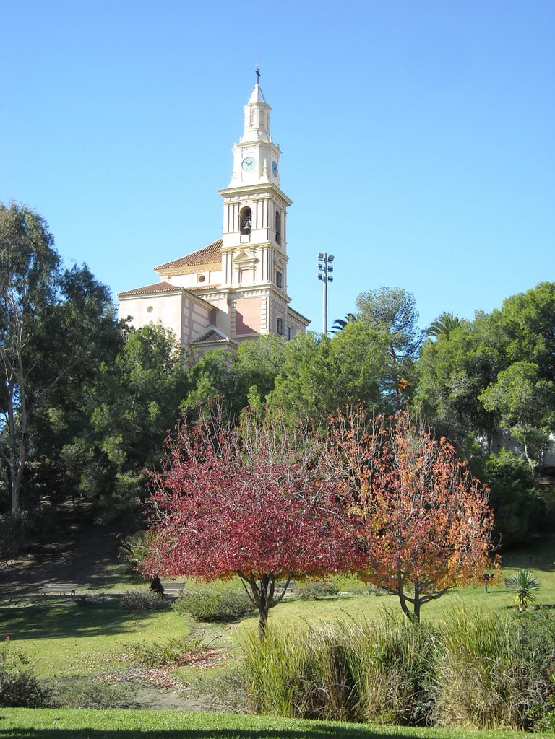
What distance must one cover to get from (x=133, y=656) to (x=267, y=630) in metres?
5.05

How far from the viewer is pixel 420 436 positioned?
67.5 ft

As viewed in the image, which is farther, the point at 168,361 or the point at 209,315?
the point at 209,315

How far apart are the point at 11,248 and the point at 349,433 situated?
19.4m

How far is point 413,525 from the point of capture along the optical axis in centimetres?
1662

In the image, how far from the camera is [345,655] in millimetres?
10664

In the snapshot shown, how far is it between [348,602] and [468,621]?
449 inches

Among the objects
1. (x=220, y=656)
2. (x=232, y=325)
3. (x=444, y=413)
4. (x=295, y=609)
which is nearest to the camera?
(x=220, y=656)

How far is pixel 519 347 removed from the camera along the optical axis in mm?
33562

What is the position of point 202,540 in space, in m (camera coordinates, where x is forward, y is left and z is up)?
(14.59, 1.46, -3.34)

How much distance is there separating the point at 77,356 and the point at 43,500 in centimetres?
975

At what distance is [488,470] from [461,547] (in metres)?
14.0

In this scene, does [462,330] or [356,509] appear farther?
[462,330]

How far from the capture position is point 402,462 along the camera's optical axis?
712 inches

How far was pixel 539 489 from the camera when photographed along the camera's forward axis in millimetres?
31734

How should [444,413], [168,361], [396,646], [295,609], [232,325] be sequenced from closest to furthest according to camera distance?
1. [396,646]
2. [295,609]
3. [444,413]
4. [168,361]
5. [232,325]

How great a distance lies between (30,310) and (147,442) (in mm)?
7912

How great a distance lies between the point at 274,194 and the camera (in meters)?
56.9

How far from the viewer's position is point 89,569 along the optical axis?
30.5 meters

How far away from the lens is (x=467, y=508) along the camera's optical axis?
17797 mm

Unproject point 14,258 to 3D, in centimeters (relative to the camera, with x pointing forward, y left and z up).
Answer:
(3234, 1134, 479)

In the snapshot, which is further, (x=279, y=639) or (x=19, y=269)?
(x=19, y=269)

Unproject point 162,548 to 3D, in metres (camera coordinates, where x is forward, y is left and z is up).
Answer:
(15.88, 2.43, -3.79)
